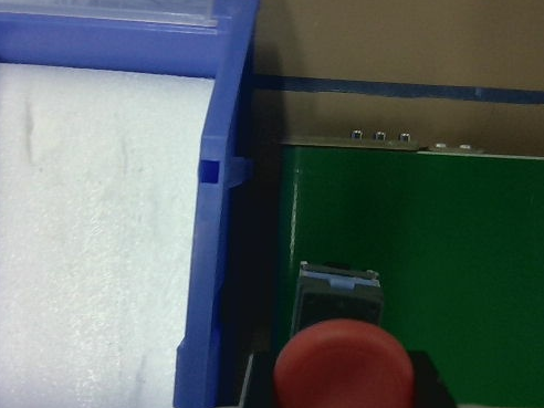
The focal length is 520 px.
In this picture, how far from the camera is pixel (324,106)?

~394 millimeters

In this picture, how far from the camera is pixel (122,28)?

~322 millimeters

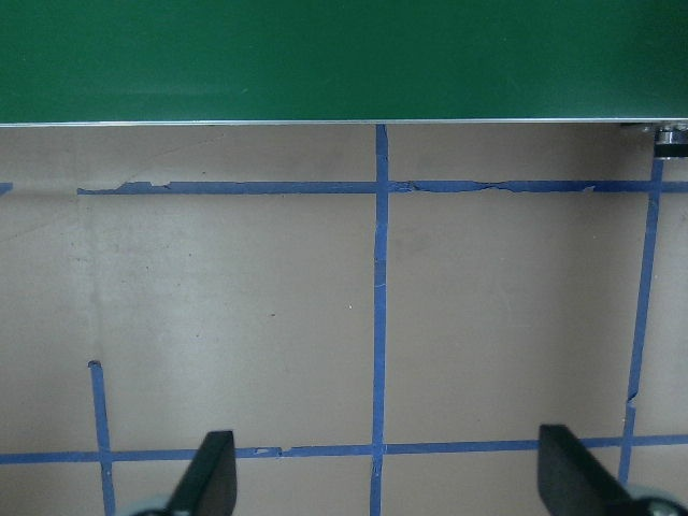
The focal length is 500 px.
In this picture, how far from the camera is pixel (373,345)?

~444 millimeters

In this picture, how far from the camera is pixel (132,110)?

~331 millimeters

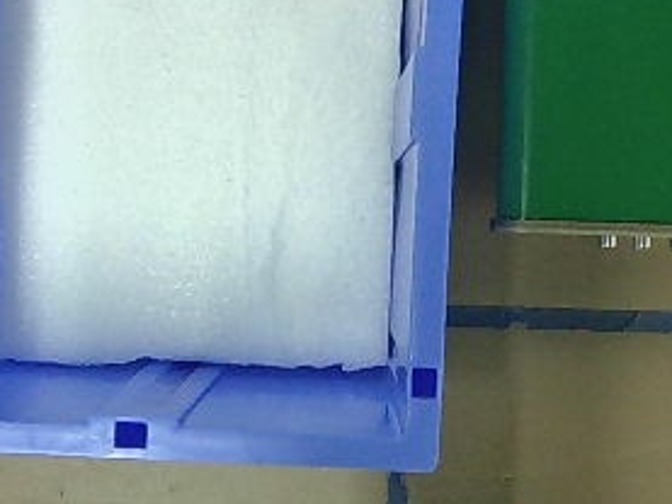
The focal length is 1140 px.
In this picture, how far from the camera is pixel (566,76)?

~450 millimeters

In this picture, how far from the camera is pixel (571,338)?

~512 millimeters

